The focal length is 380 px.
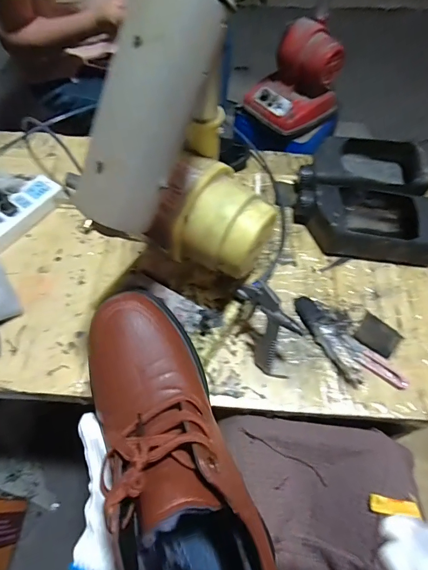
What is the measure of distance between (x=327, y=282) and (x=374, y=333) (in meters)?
0.10

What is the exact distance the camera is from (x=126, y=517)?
23.1cm

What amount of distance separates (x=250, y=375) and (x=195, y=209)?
0.795ft

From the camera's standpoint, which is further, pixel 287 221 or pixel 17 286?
pixel 287 221

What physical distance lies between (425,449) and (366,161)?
2.511 feet

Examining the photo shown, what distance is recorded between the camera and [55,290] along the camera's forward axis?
1.856ft

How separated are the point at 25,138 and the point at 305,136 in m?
0.69

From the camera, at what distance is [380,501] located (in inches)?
16.56

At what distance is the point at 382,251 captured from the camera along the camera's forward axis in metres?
0.60

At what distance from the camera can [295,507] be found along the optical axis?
1.451 feet

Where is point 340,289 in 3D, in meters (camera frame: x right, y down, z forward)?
(0.198, 0.007, 0.592)

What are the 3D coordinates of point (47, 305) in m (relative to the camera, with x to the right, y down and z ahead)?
(-0.242, 0.030, 0.552)

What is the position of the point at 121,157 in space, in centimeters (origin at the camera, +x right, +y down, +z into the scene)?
(-6.5, -8.9, 26.4)

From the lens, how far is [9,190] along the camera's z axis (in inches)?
24.11

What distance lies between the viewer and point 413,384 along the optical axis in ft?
1.69

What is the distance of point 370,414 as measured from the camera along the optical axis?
49.0 cm

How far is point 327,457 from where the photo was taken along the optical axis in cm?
46.1

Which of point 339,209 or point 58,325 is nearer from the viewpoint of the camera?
point 58,325

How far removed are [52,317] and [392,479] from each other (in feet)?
1.60

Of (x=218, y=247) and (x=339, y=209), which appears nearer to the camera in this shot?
(x=218, y=247)

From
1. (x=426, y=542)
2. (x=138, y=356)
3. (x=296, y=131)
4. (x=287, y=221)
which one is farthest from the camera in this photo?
(x=296, y=131)

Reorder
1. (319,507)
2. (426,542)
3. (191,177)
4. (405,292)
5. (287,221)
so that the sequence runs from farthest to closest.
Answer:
(287,221) > (405,292) > (319,507) > (191,177) > (426,542)
